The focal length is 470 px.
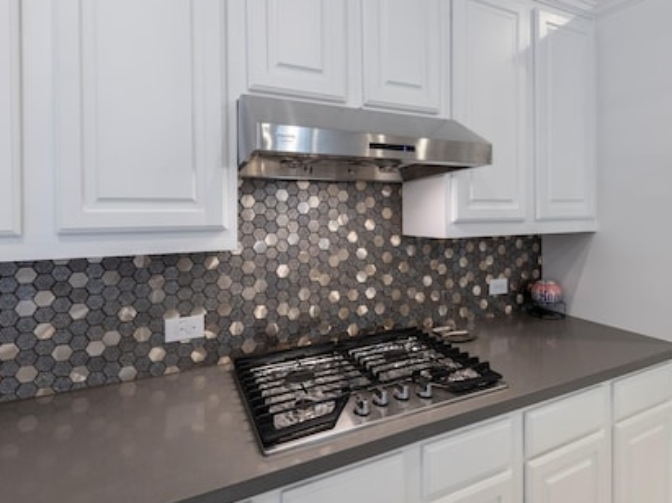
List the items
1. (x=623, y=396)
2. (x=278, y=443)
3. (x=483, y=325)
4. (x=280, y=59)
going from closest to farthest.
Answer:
(x=278, y=443) → (x=280, y=59) → (x=623, y=396) → (x=483, y=325)

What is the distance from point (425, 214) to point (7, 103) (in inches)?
52.7

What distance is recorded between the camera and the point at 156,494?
3.16 feet

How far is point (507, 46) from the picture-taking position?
1.80 metres

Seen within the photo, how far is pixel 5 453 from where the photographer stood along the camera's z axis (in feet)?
3.73

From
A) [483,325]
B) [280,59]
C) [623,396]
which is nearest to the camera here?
[280,59]

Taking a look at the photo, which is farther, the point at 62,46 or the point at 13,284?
the point at 13,284

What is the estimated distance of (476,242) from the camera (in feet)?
7.28

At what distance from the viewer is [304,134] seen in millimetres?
1248

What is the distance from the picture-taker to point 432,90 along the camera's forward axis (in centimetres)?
165

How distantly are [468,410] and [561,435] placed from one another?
0.46 meters

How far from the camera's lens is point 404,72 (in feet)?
5.21

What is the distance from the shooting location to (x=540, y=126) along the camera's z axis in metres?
1.91

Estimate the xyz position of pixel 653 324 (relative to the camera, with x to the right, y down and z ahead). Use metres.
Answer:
(1.32, 0.30, 1.89)

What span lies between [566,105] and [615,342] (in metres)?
1.02

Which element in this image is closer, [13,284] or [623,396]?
[13,284]

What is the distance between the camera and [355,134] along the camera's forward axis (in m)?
1.32

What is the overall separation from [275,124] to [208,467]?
82 centimetres

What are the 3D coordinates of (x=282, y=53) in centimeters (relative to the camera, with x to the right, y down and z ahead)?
(-16, -60, 138)

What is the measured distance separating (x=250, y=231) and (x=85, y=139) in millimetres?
638

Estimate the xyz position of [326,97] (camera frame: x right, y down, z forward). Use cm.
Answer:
(-3, -49, 146)

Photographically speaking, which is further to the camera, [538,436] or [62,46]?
[538,436]

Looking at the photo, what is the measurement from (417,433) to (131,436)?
706mm
